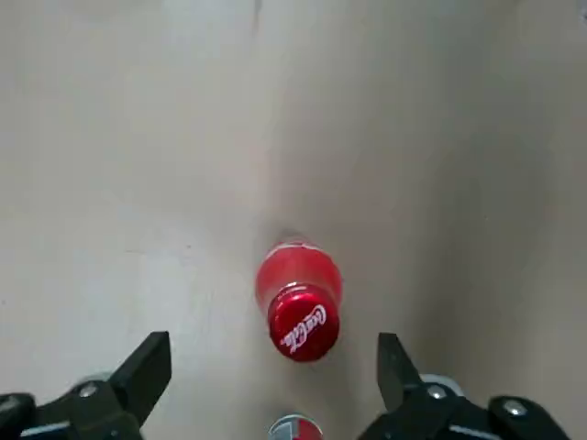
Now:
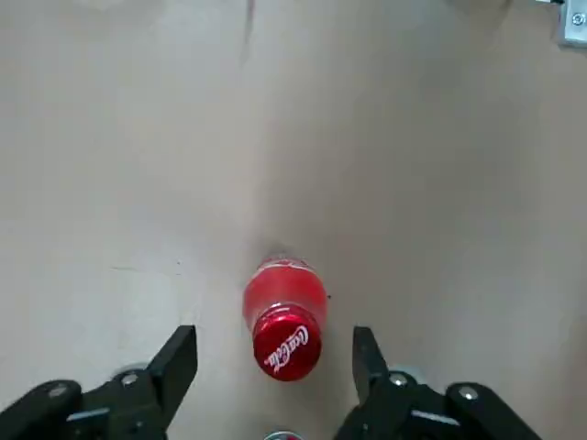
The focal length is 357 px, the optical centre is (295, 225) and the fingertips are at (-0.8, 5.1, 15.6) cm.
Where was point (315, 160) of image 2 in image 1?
[327, 146]
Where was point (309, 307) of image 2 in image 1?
[326, 286]
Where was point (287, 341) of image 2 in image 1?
[304, 321]
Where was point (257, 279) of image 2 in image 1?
[270, 260]
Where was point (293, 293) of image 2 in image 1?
[309, 273]
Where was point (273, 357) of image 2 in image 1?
[290, 336]
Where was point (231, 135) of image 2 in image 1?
[240, 119]
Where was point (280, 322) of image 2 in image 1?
[296, 301]
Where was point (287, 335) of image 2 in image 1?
[304, 315]
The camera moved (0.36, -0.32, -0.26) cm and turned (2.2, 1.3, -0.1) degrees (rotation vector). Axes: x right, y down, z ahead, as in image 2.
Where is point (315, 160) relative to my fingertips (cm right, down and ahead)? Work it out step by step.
Same point in image 1: (327, 146)
Lens distortion: small
Corrected for the turn = (327, 146) rotated by (-2.2, -1.3, 0.1) degrees = (319, 160)
Shift in x = 319 - 315 = 4 px, too small to triangulate
Estimated depth ≈ 32.4 cm
Right of the camera = (x - centre x) * depth / focal length = (315 - 295) * 32.4 / 357 = 1.8 cm
Down from the camera = (y - centre y) * depth / focal length = (160 - 225) * 32.4 / 357 = -5.9 cm
Offset = (right, down, depth) - fingertips = (1.8, -5.9, 32.4) - (-0.8, 5.1, 15.6) = (2.6, -11.0, 16.8) cm
Between the fingers? no
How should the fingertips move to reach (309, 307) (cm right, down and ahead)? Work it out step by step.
Same point in image 1: (326, 286)
Lens distortion: small
Corrected for the turn = (326, 286) rotated by (-2.2, -1.3, 0.1) degrees = (318, 300)
Shift in x = 318 - 309 = 9 px, too small to triangulate
Estimated depth ≈ 15.9 cm
Right of the camera = (x - centre x) * depth / focal length = (309 - 295) * 15.9 / 357 = 0.6 cm
Down from the camera = (y - centre y) * depth / focal length = (307 - 225) * 15.9 / 357 = 3.7 cm
Offset = (right, down, depth) - fingertips = (0.6, 3.7, 15.9) - (-0.8, 5.1, 15.6) = (1.4, -1.4, 0.3) cm
Between the fingers? maybe
